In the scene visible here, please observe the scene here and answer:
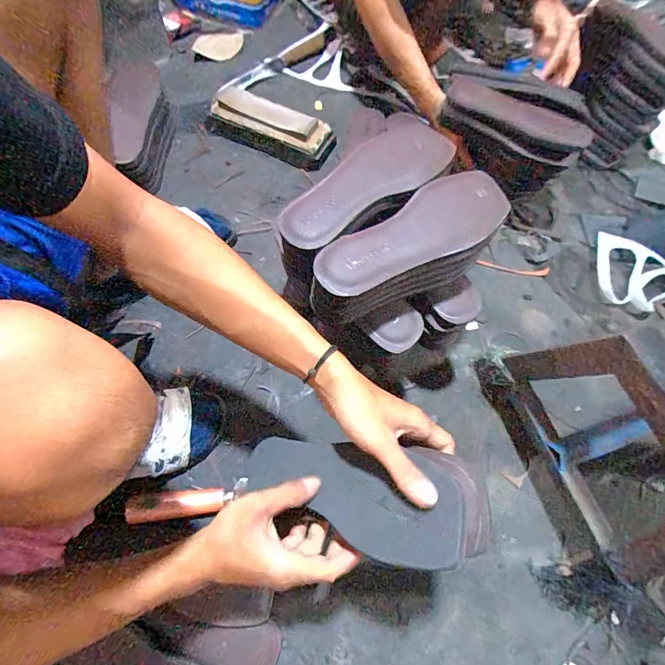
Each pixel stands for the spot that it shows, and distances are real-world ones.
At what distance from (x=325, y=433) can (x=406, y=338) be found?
0.673 feet

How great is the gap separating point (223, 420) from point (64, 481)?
39.9 cm

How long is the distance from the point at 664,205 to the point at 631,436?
0.55 meters

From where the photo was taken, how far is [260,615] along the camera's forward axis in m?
0.47

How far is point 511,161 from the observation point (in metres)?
0.66

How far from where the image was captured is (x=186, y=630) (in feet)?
1.49

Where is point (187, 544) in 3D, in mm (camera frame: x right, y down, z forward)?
(-124, 182, 330)

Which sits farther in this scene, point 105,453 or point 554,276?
point 554,276

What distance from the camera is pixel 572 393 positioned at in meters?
0.61

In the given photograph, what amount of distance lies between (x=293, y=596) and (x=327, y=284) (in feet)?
1.29

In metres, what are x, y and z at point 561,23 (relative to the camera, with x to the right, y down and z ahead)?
(0.375, -0.505, 0.630)

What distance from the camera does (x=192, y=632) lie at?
0.45 m

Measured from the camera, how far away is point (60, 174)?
27.5cm

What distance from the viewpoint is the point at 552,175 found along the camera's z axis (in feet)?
2.12

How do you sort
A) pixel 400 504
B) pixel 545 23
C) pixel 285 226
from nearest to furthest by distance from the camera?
1. pixel 400 504
2. pixel 285 226
3. pixel 545 23

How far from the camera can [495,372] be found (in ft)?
1.80

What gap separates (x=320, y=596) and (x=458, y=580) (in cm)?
18.0

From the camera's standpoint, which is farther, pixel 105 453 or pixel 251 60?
pixel 251 60

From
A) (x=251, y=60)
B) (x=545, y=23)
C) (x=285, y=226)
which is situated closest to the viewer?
(x=285, y=226)

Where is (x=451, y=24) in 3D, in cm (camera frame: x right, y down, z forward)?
(32.1, -83.1, 104.0)

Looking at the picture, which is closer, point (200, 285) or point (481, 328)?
point (200, 285)

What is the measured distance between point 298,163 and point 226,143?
16.3 cm

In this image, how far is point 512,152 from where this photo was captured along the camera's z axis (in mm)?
643
